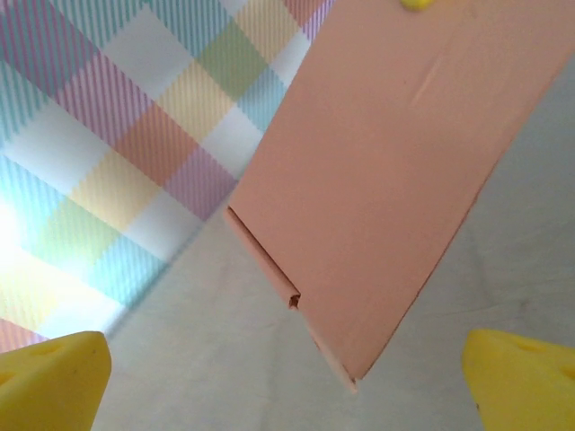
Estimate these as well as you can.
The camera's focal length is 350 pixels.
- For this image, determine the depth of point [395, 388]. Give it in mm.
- Roughly 223 mm from the viewpoint.
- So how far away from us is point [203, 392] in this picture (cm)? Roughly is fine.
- That's 33 cm.
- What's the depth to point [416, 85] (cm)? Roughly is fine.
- 13 cm, roughly.
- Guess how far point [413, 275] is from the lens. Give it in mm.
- It's 106 mm away.
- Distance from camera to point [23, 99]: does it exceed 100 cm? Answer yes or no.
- no
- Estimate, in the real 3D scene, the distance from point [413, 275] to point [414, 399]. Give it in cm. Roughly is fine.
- I'd say 15 cm.
